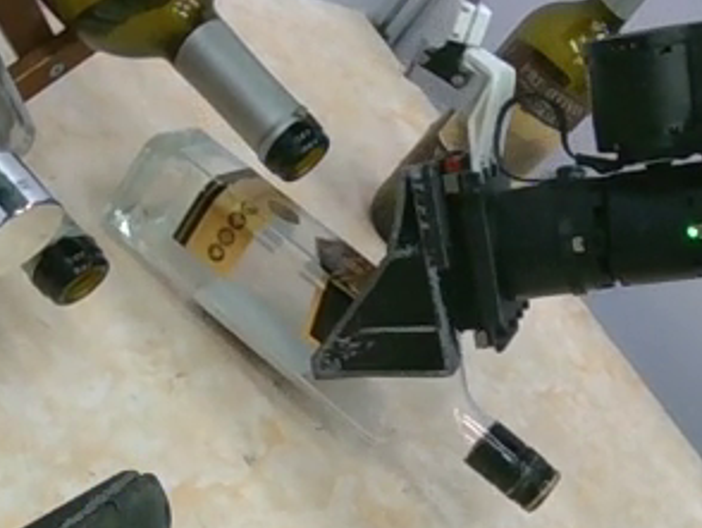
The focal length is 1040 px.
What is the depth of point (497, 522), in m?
0.628
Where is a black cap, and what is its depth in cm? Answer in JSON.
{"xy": [512, 467], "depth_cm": 54.7}
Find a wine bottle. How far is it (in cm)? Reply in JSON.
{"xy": [251, 261], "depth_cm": 53.7}
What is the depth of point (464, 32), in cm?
49.4
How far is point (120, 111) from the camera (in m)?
0.646
